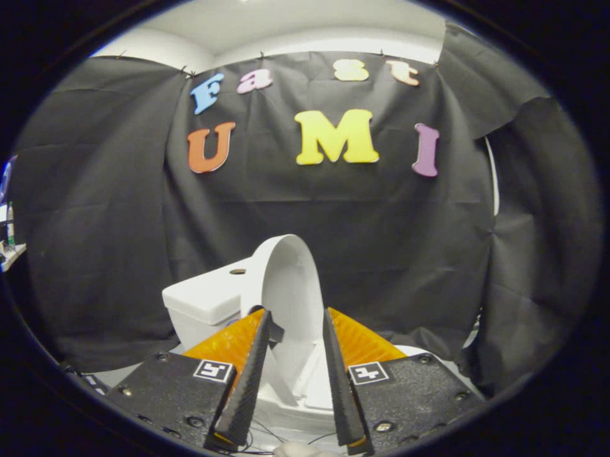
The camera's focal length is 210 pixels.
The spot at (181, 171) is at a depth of 997mm.
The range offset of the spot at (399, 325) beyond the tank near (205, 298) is 721mm.
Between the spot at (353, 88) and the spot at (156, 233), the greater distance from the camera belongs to the spot at (156, 233).
